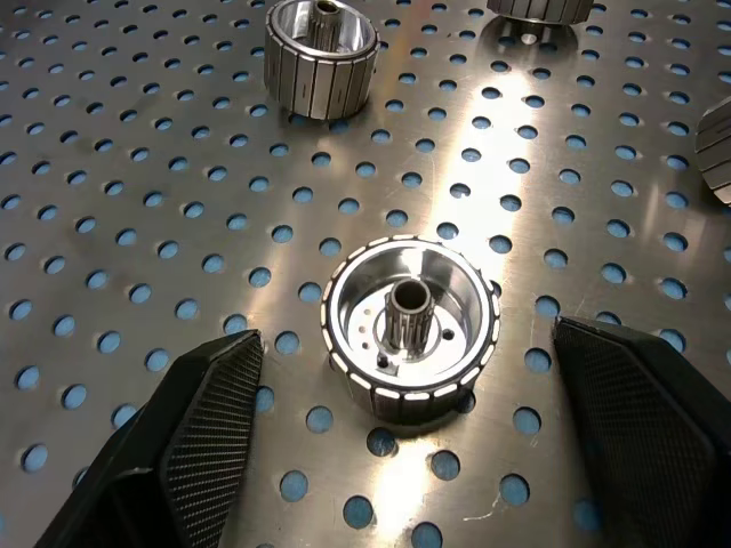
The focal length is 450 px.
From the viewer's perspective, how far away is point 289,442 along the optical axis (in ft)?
0.329

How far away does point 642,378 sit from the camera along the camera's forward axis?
0.234 ft

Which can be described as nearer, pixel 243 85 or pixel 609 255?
pixel 609 255

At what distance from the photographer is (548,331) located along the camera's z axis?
0.112 m

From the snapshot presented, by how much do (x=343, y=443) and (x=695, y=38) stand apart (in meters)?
0.203

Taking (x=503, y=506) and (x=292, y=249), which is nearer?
(x=503, y=506)

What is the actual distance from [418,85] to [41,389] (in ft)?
0.486

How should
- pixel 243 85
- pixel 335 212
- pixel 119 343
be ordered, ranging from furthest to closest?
pixel 243 85 → pixel 335 212 → pixel 119 343

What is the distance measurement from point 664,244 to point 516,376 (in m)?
0.061

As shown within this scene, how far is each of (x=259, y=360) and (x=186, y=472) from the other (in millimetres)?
39

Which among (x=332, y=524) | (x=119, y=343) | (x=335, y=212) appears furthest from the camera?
(x=335, y=212)

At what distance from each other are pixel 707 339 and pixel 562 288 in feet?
0.119

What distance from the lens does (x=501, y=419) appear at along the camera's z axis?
0.102m

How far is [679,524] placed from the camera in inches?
2.47

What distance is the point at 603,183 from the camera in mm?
138

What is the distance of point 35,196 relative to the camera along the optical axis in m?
0.138

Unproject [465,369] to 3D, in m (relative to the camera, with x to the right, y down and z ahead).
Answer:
(0.019, 0.018, 0.087)

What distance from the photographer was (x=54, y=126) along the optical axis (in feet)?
0.508

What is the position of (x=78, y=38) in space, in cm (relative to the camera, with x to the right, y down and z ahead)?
(-11.7, -9.7, 18.1)

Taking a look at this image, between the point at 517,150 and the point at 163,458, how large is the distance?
13.3 cm

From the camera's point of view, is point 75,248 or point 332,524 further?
point 75,248

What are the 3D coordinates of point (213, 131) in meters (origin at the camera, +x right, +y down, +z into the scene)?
(-0.052, -0.049, 0.153)

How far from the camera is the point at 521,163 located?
143 millimetres
